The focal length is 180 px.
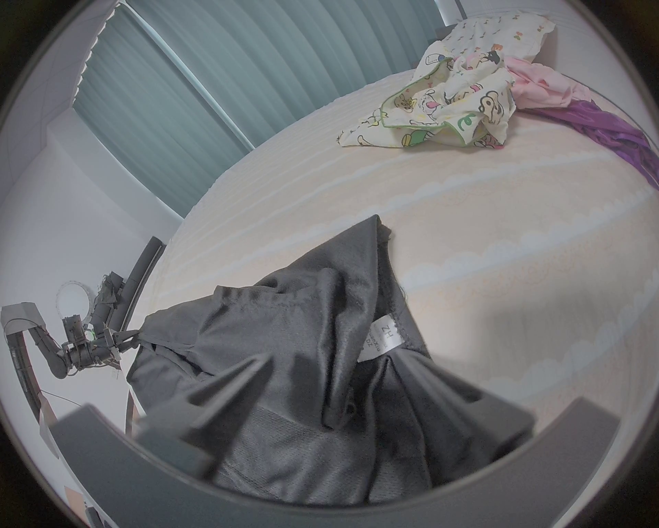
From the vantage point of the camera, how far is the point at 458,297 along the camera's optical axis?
90 millimetres

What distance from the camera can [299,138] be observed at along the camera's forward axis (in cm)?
50.6

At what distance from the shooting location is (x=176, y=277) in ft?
1.280

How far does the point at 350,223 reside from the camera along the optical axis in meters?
0.164

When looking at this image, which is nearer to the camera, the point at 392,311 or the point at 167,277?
the point at 392,311

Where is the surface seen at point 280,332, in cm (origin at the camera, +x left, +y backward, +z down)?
(4.1, -14.5, 5.8)

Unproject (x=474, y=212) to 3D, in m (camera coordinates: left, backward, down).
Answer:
(-0.111, -0.109, -0.040)

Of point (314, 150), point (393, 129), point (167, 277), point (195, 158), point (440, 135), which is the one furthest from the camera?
point (195, 158)

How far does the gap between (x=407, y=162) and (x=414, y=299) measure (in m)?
0.159

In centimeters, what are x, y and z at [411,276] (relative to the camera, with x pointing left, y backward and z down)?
(-5.5, -11.1, 0.8)

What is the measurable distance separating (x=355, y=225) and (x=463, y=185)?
0.105m

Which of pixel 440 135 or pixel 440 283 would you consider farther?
pixel 440 135

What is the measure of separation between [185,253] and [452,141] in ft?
2.218

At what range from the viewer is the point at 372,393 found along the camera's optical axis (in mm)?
97

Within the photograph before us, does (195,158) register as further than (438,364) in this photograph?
Yes

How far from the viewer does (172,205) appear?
183.2 centimetres

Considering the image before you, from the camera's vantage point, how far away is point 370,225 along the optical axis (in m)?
0.130

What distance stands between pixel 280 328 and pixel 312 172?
0.804ft

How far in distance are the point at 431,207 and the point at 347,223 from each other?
0.077 meters

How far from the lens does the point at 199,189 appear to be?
1.676 m

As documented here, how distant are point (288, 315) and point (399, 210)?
13.3 cm

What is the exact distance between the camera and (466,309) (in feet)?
0.276

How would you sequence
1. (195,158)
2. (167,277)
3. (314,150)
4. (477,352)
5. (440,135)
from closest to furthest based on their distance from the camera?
(477,352), (440,135), (314,150), (167,277), (195,158)
